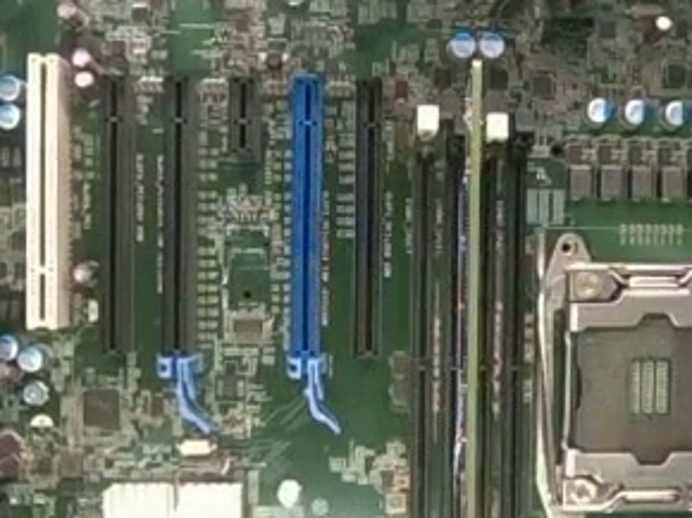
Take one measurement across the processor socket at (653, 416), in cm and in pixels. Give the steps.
Real size ~ 8.3 cm
Edges: (653, 263), (653, 509)
Size in pixels = 509 - 263 = 246 px
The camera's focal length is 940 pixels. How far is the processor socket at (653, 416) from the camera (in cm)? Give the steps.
Distance = focal length * real size / size in pixels = 940 * 8.3 / 246 = 31.7 cm
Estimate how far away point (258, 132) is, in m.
0.306
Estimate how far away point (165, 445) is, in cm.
31.0
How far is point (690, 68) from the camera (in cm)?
31.9
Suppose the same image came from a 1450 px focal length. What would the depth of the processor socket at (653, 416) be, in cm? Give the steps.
Distance = focal length * real size / size in pixels = 1450 * 8.3 / 246 = 48.9 cm
